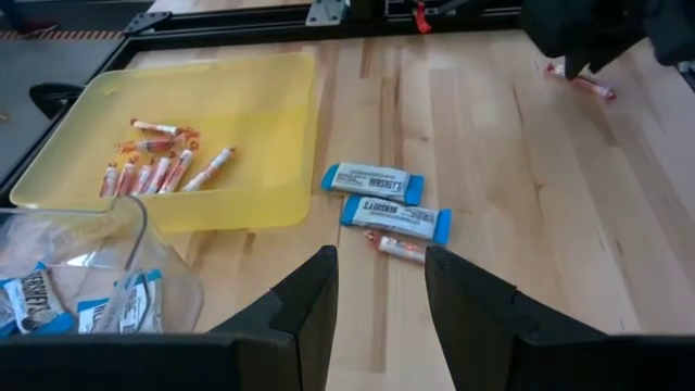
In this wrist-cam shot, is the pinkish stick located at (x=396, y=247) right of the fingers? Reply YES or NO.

YES

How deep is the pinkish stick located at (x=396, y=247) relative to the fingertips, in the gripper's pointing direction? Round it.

Roughly 16 cm ahead of the tips.

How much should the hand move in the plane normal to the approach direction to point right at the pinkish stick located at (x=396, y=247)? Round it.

Move the gripper 3 cm right and 8 cm down.

